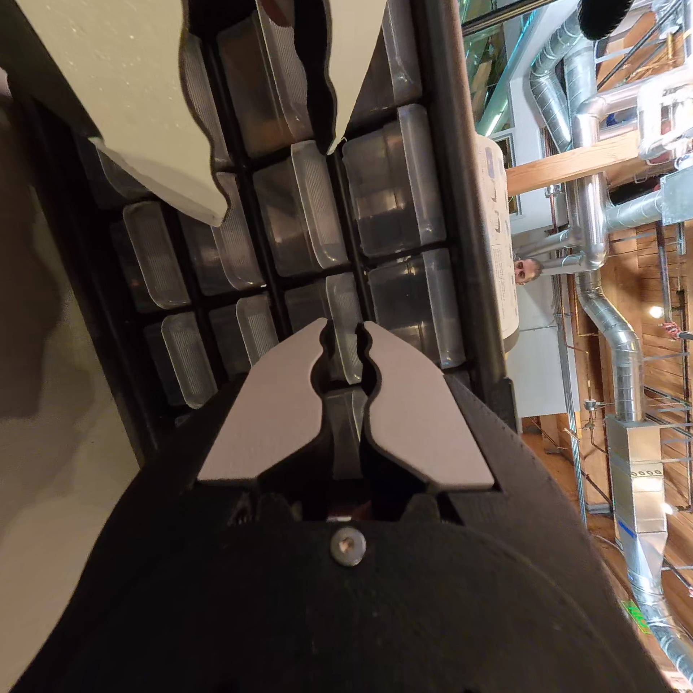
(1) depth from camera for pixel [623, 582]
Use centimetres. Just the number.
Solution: 368.0
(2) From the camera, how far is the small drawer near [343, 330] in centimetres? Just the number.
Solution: 14.3
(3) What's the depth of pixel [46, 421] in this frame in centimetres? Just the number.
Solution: 14.1
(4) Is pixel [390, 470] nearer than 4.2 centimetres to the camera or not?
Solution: No
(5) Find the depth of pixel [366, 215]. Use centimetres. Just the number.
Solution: 13.9
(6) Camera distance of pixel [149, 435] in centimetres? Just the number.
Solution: 17.3
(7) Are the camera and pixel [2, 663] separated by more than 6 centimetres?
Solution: Yes
